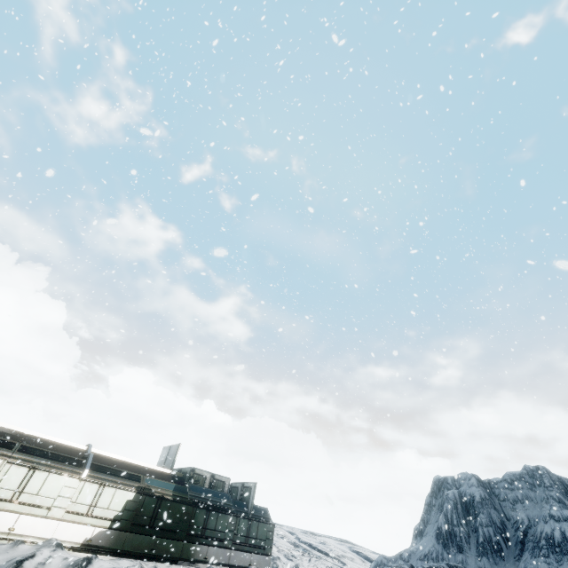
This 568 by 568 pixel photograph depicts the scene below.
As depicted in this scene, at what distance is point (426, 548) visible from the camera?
2694 centimetres

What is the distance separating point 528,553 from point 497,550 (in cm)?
263

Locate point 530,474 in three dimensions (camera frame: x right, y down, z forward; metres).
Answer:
(24.77, 19.15, 28.56)

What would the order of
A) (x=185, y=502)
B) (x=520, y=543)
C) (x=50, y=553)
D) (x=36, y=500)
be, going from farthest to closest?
(x=520, y=543)
(x=185, y=502)
(x=36, y=500)
(x=50, y=553)

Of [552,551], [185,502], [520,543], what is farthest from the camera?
[520,543]

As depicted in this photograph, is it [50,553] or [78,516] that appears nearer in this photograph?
[50,553]

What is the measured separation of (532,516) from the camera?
981 inches

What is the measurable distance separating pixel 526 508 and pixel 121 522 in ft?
110

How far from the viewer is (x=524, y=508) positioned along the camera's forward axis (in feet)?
85.5

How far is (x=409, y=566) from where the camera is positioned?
47.1ft

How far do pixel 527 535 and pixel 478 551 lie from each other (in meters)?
4.14

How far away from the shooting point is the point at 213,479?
873 inches

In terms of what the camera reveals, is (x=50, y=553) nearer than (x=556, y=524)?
Yes

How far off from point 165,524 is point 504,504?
3054 cm

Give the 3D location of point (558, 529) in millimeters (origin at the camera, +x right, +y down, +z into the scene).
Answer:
(20099, 17956, 20781)

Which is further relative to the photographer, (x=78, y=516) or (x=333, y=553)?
(x=333, y=553)

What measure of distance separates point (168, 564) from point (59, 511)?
6.96 metres

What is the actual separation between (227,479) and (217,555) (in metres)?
4.77

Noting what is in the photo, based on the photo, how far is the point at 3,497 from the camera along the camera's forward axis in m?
13.7

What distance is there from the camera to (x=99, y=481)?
16.5 metres

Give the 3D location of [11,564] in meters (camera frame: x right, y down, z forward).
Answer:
(-10.10, 10.40, 10.52)

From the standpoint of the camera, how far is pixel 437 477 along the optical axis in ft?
111

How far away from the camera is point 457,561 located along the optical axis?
24.2 m
